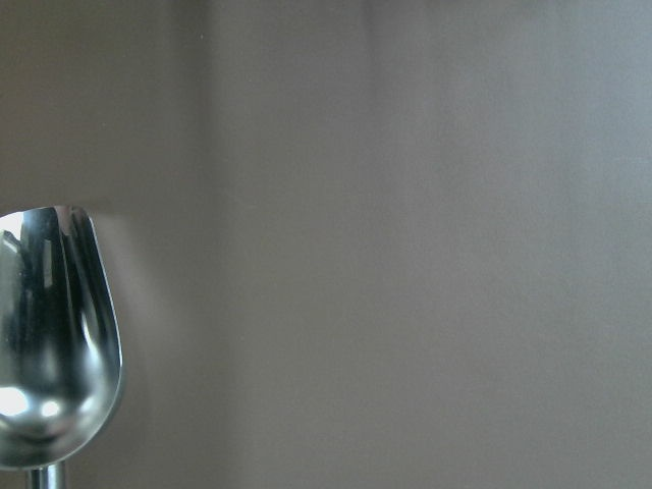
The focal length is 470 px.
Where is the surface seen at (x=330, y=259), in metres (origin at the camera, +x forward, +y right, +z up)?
(0.302, 0.002, -0.010)

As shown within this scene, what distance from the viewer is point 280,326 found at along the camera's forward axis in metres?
0.301

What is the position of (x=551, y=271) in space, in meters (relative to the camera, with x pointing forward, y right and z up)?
(0.308, 0.147, -0.019)

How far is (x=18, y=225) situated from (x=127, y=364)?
0.106 metres

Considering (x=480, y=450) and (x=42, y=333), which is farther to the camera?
(x=480, y=450)

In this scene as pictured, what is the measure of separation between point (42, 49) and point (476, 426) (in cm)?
36.7

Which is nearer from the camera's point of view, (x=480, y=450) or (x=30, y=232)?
(x=30, y=232)

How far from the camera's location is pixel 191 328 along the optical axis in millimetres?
298

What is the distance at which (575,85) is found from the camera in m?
0.310

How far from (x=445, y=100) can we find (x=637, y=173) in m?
0.137

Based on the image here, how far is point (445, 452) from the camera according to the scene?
0.998 feet

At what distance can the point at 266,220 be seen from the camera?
301 millimetres

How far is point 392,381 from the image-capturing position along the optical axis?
0.303m

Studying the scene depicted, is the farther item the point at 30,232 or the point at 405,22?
the point at 405,22

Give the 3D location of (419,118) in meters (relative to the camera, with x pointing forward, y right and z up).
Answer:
(0.305, 0.060, 0.081)

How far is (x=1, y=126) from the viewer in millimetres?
294

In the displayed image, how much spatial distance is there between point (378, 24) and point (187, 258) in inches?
7.63

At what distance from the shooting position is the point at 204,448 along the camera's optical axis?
0.298 m

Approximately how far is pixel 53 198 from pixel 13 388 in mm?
115

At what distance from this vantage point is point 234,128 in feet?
0.986

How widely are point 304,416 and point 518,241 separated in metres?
0.178
